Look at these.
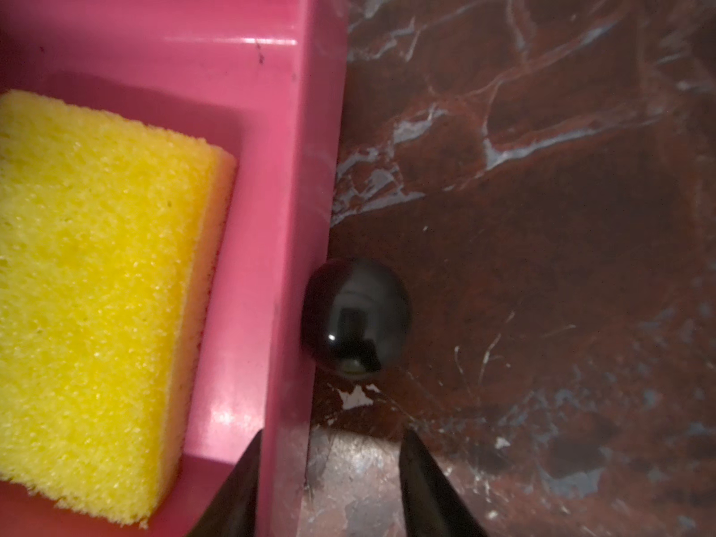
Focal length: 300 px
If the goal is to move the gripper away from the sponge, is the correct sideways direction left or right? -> Right.
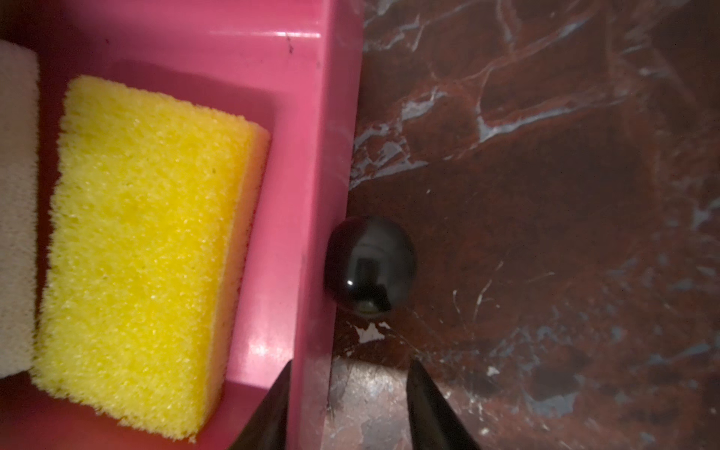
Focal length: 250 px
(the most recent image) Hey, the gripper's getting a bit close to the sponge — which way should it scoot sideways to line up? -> Left.
